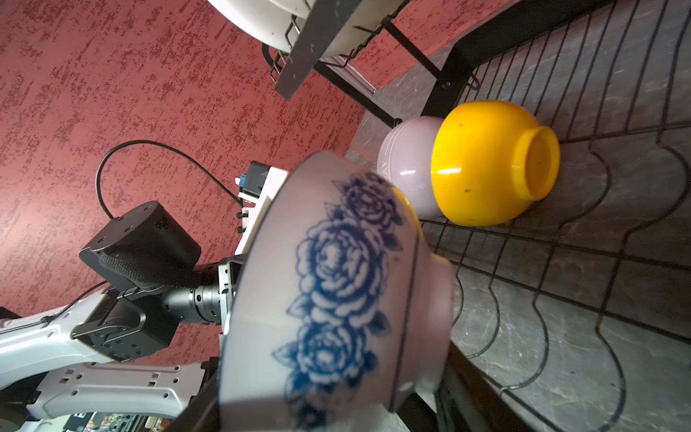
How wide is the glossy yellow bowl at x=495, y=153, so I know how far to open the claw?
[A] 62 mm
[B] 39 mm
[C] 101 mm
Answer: C
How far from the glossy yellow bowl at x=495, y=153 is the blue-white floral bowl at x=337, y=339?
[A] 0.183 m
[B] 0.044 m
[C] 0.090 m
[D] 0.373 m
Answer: A
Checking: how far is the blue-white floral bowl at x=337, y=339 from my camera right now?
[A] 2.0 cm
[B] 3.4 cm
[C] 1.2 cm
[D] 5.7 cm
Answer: D
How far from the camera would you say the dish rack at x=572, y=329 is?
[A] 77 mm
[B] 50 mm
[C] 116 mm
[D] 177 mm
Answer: D
